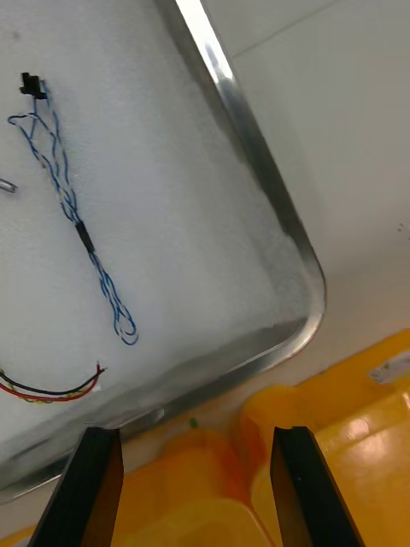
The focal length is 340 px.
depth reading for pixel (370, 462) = 0.21 m.
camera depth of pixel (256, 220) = 0.20 m.
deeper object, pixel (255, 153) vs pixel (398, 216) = Pixel (398, 216).
